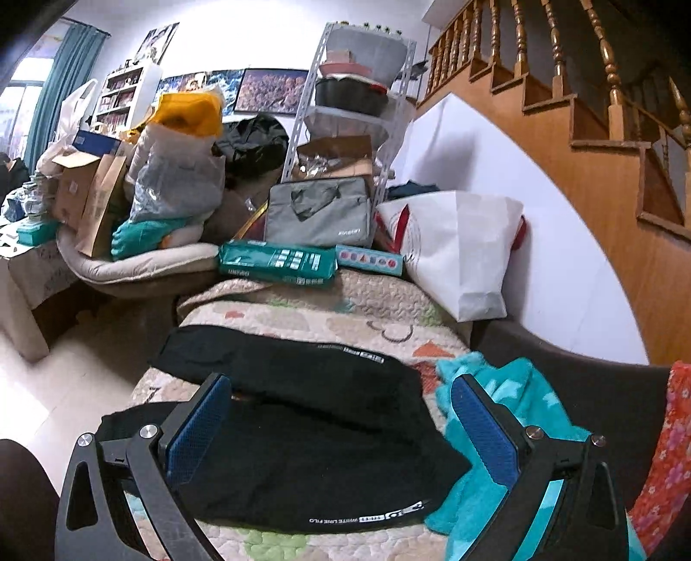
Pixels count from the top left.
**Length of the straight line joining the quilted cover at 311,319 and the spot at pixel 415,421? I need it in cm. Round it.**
about 35 cm

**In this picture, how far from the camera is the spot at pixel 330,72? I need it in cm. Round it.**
about 78 cm

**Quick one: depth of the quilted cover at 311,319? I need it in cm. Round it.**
about 63 cm

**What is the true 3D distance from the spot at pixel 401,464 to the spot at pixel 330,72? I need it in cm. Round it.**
about 124 cm

